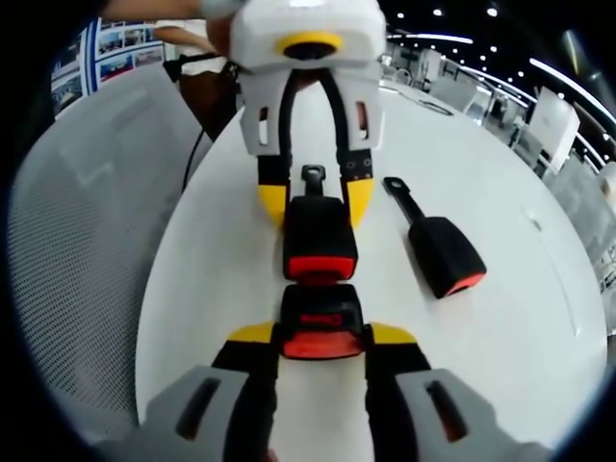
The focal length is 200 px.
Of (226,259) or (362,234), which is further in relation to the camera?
(362,234)

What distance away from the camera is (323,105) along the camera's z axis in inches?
17.64

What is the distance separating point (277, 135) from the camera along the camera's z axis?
0.123 meters

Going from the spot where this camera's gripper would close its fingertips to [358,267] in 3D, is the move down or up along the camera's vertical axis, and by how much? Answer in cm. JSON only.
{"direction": "up", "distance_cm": 3.7}

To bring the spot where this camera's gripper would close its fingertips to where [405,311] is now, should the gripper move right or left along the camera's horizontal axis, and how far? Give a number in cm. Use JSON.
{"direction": "right", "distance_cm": 6.6}

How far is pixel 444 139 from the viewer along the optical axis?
1.294 feet

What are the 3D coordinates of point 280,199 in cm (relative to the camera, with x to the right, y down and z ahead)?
(-2.5, -2.7, 14.9)

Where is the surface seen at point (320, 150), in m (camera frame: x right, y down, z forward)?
(0.008, -0.124, 0.278)

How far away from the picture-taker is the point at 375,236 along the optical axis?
7.17 inches

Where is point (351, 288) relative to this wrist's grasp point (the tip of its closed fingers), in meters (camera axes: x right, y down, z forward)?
(0.020, -0.028, 0.001)

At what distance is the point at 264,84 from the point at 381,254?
6.29 inches

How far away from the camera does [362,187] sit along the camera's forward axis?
144 mm

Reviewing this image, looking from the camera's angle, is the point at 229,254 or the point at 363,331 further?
the point at 229,254

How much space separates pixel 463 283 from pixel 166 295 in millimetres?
240

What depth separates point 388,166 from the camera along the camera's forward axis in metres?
0.265

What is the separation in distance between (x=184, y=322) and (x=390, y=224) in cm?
20.3

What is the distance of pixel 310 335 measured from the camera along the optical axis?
10.1cm

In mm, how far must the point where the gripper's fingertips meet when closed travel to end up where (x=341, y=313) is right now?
26

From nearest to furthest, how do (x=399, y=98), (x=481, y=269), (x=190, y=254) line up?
(x=481, y=269), (x=190, y=254), (x=399, y=98)

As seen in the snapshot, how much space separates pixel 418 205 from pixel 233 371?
219 millimetres

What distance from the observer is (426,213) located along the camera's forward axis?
0.208m

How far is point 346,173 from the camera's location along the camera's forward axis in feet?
0.454

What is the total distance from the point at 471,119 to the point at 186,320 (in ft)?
4.615

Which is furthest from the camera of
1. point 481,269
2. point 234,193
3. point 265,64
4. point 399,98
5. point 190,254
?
point 399,98

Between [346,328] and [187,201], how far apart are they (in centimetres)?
21.2

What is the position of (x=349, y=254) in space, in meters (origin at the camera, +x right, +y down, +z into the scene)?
(0.023, 0.012, 0.131)

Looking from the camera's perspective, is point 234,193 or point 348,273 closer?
point 348,273
